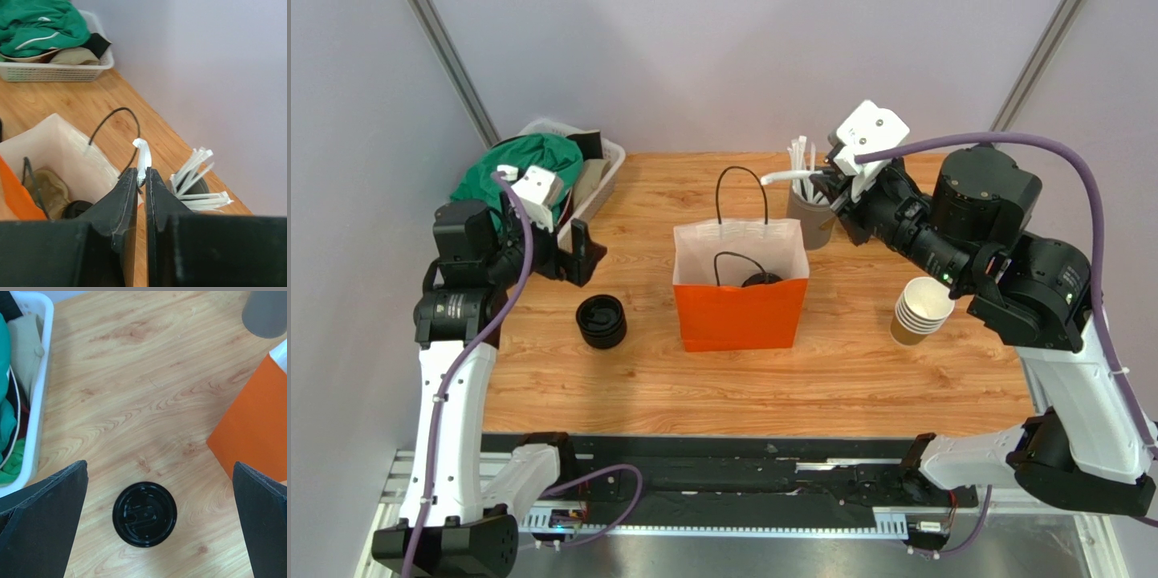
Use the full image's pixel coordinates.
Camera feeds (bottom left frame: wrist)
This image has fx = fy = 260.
Q1. what depth is the basket seen at 39,381 at
A1. Approx. 38.7 centimeters

Q2. left or right of the gripper, the bag seen at 279,423?
A2. Right

Q3. What is the depth gap between the gripper fingertips and the bag seen at 279,423, along the approach direction only?
A3. Approx. 9.5 centimeters

Q4. To grab the basket seen at 39,381, do I steer left or right?
A4. Left

